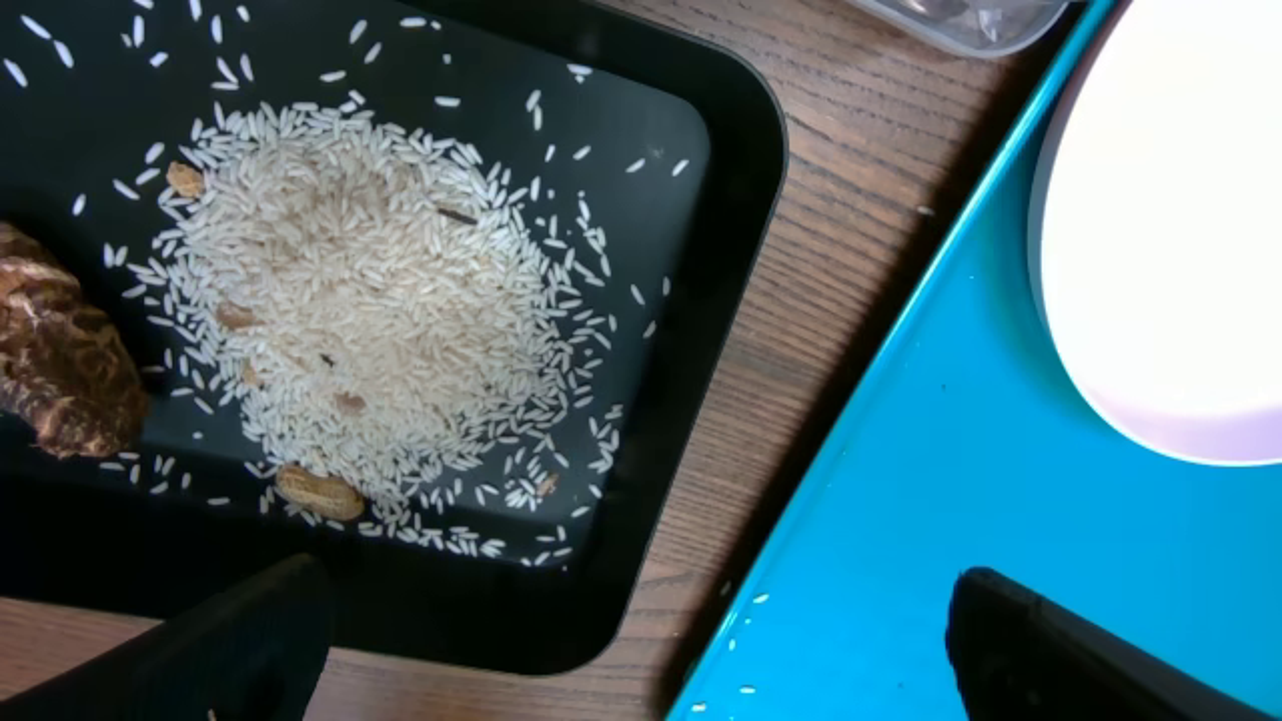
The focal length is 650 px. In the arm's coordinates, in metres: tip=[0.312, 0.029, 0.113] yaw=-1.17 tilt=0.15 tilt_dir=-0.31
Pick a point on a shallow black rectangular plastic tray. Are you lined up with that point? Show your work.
Shallow black rectangular plastic tray: at (113, 549)
Spot straight below the gripper: (603, 346)
Gap right in the picture ≈ -0.153 m
Gap up in the picture ≈ -0.058 m
Picture right, in the arm's axes = (cos(yaw), sin(yaw)) = (cos(-1.17), sin(-1.17)) = (0.390, -0.921)
Picture up, in the arm's axes = (-sin(yaw), cos(yaw)) = (0.921, 0.390)
Move = gap right * picture right + gap up * picture up = -0.153 * (0.390, -0.921) + (-0.058) * (0.921, 0.390) = (-0.113, 0.118) m
Target = tip + move = (0.312, 0.029) + (-0.113, 0.118) = (0.199, 0.147) m
Distance to move = sqrt((-0.113)^2 + 0.118^2) = 0.163 m
Lined up (within 0.02 m)? 0.163 >= 0.02, so no
